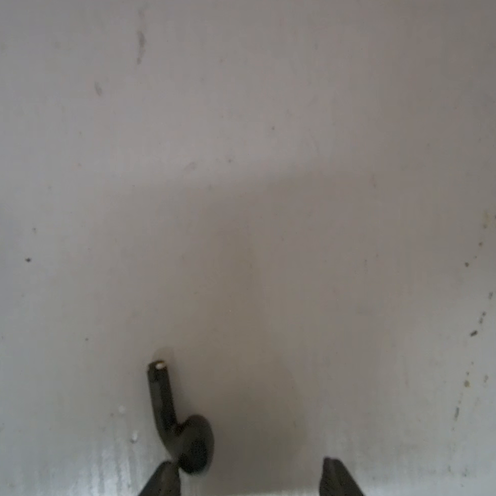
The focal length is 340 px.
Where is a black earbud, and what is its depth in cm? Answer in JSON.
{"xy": [190, 441], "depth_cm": 10.3}
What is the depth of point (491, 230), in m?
0.111
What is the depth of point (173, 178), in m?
0.100
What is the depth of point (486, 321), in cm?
11.2
